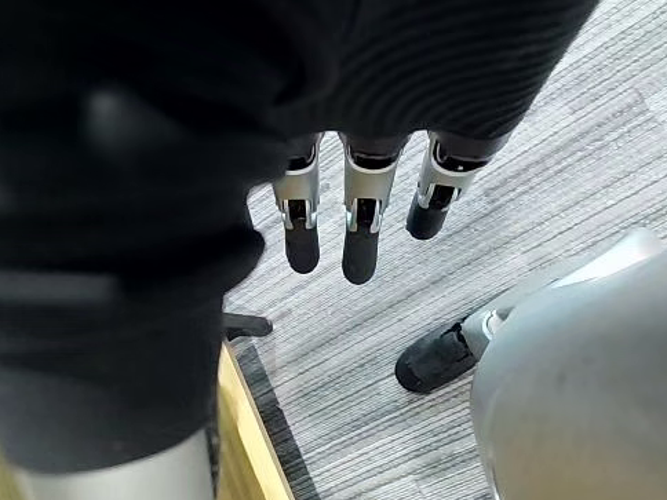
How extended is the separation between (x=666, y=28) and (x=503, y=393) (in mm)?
582

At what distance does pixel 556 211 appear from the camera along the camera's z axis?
50.4cm

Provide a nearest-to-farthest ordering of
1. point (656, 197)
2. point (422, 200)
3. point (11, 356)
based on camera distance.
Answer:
1. point (11, 356)
2. point (422, 200)
3. point (656, 197)

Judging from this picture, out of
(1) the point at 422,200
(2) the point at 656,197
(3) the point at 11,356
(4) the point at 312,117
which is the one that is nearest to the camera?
(3) the point at 11,356

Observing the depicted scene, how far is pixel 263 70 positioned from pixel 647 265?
11.9 cm

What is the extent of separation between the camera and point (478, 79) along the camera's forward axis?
0.243 ft

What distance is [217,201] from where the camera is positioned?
4.9 cm

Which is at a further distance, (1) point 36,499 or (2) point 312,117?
(2) point 312,117

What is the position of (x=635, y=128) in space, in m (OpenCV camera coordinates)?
(0.347, -0.138, 0.494)

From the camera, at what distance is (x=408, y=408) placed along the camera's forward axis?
0.52m

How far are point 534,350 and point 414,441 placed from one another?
43.9 centimetres

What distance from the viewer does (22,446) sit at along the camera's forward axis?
0.05m

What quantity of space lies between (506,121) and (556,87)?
52.4 cm

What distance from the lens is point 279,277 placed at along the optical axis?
24.38 inches

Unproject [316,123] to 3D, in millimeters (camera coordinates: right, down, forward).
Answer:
(-3, -23, 77)

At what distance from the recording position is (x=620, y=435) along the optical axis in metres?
0.09

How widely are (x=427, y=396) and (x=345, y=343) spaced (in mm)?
129

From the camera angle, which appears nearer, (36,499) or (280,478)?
(36,499)

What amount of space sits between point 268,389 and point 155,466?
571 millimetres

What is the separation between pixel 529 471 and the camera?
0.11m

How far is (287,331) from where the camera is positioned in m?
0.60

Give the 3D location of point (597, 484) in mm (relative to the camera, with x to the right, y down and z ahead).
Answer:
(63, 56, 95)
